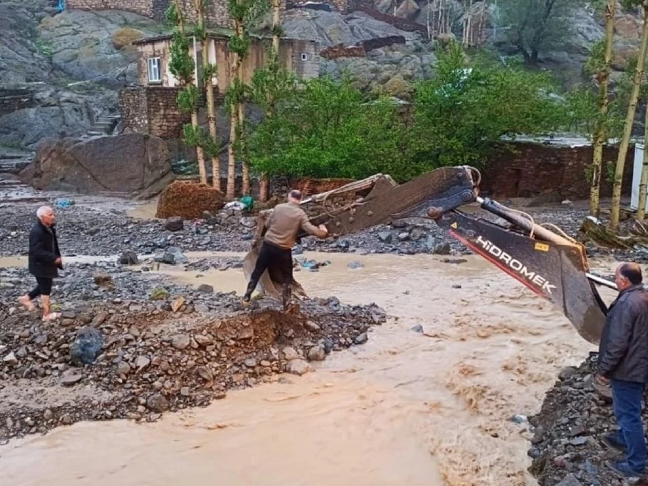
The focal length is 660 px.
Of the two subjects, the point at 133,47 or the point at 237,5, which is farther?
the point at 133,47

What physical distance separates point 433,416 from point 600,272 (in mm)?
7228

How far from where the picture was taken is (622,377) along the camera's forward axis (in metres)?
4.90

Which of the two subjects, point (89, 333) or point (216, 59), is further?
point (216, 59)

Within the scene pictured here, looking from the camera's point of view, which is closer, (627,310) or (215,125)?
(627,310)

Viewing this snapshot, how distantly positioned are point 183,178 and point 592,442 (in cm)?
1947

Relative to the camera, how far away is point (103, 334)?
7654mm

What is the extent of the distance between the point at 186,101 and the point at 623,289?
16131 mm

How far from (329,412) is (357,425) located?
371 mm

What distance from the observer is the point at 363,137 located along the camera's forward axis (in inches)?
769

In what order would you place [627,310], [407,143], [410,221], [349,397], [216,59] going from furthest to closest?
[216,59] > [407,143] > [410,221] > [349,397] > [627,310]

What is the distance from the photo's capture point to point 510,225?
6.57m

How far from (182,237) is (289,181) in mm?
5276

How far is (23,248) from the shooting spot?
14.8 m

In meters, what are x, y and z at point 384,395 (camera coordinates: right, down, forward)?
(0.68, 1.72, 7.48)

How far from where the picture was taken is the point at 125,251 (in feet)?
47.3

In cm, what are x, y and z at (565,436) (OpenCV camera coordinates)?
(211, 169, 586)

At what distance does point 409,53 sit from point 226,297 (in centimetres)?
3191

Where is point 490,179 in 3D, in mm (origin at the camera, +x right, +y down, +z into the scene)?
(5789, -2196, 23255)

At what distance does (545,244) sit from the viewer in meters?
5.95

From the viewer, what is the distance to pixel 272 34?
1929cm

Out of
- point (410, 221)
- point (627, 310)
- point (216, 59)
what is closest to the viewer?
point (627, 310)

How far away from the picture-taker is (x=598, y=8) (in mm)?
16281
